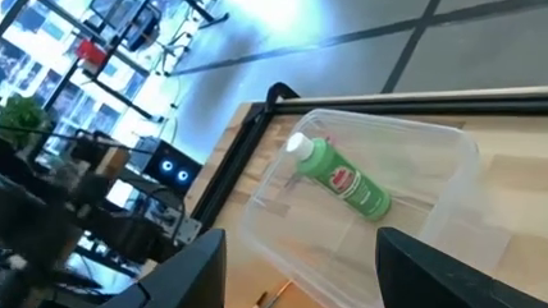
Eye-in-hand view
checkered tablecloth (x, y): not visible
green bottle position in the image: (343,183)
